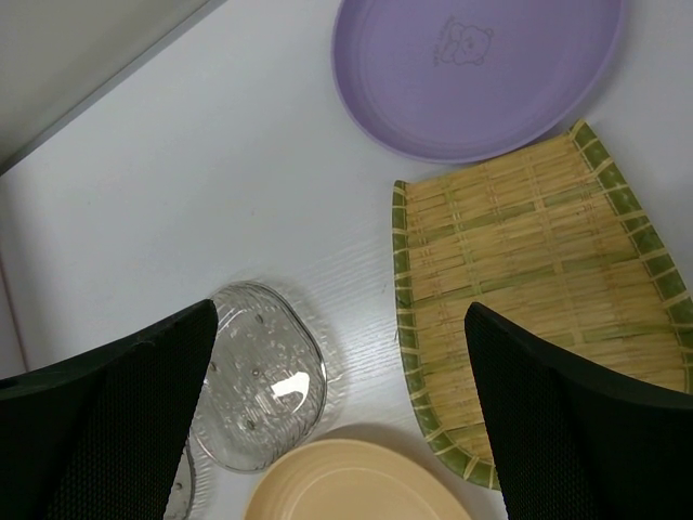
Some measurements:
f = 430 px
Question: How far must the jaws travel forward to reach the level of the woven plate seen at (537, 233)? Give it in m.
Answer: 0.107 m

Question: The orange-yellow plate seen at (328, 479) closer than 0.1 m to the fingertips? (Y/N)
Answer: N

Question: In this wrist-cam shot, is the woven plate seen at (537, 233) on the left or the right side of the fingers?
Answer: right

